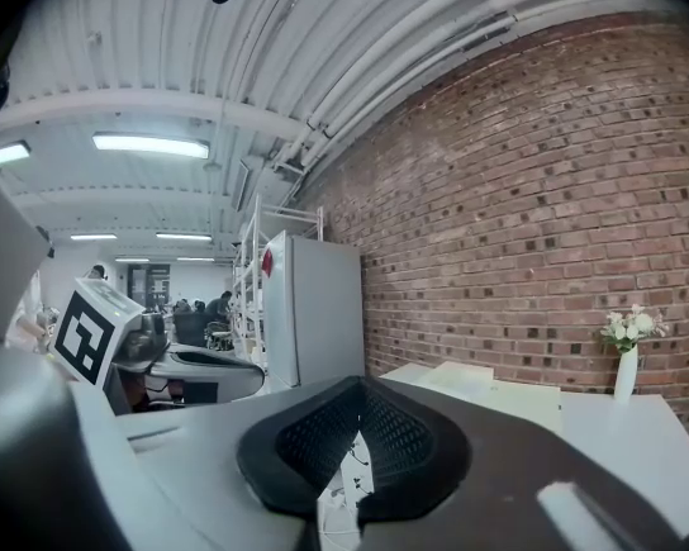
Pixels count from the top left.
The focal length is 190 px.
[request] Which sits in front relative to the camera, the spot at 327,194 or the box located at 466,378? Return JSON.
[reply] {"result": "box located at 466,378"}
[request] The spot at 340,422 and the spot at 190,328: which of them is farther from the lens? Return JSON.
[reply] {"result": "spot at 190,328"}
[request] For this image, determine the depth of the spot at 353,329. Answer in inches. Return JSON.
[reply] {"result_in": 49.3}
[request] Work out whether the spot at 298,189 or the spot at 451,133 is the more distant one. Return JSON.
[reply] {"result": "spot at 298,189"}
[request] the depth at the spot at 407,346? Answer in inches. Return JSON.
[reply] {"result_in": 41.9}
